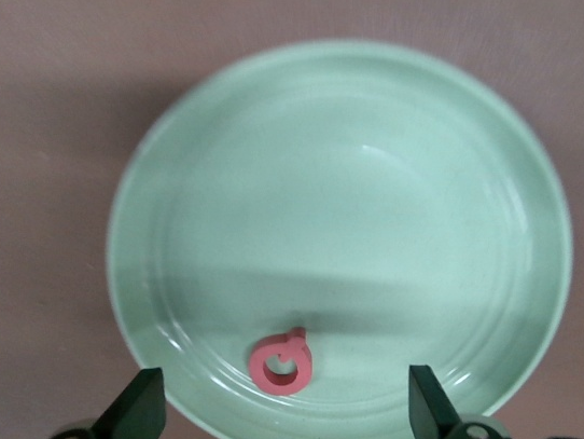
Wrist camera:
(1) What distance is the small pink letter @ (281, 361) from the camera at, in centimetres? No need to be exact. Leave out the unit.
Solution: 21
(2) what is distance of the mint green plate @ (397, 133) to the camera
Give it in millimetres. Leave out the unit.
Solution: 179
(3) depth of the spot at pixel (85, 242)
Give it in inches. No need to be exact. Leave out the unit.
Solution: 8
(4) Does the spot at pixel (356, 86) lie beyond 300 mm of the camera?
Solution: no
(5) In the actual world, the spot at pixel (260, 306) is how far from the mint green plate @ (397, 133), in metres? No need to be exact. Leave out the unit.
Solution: 0.11
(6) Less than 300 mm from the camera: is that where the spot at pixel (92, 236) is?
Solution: yes
